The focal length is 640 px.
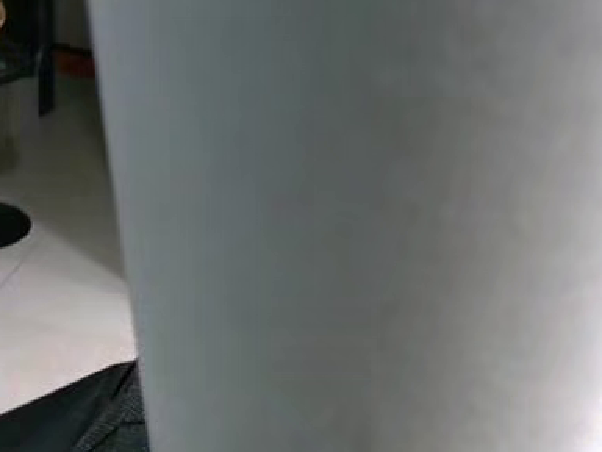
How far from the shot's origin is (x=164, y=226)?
50 mm

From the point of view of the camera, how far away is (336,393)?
0.164ft

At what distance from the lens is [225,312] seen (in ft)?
0.165

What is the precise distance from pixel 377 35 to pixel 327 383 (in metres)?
0.026

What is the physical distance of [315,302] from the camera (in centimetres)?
4.8

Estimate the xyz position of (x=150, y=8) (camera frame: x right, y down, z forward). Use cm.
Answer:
(-1.1, -1.5, 4.5)

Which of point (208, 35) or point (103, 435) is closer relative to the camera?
point (208, 35)

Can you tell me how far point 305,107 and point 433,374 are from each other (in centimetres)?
2.3

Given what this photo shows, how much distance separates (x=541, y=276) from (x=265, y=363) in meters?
0.022

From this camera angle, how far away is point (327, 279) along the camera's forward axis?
1.87 inches

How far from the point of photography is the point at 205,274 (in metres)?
0.050

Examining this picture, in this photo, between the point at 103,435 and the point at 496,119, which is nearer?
the point at 496,119

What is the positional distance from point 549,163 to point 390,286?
1.4 cm

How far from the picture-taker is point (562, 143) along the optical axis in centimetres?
4.4

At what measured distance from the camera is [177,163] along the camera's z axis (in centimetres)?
4.8

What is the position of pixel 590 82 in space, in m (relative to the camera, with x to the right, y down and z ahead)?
(0.019, -0.009, 0.042)

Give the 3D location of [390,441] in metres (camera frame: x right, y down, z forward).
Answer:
(0.007, 0.018, 0.051)

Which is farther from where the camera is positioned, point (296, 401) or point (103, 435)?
point (103, 435)

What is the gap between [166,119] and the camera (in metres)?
0.047
